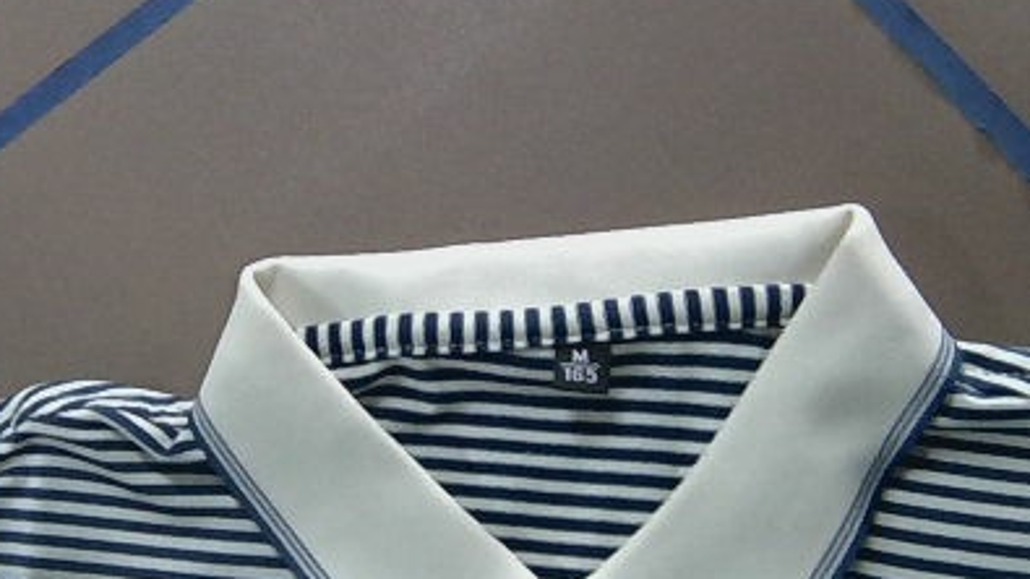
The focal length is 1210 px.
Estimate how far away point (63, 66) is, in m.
0.359
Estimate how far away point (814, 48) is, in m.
0.325
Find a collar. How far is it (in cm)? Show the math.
Location: (749, 541)
Endpoints: (216, 466), (938, 401)
Span in pixels = √((938 − 216)² + (466 − 401)²) = 725 px
Physical span ≈ 18.1 cm
Depth = focal length × physical span / span in pixels = 1210 × 18.1 / 725 = 30.2 cm
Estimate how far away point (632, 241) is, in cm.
31.2
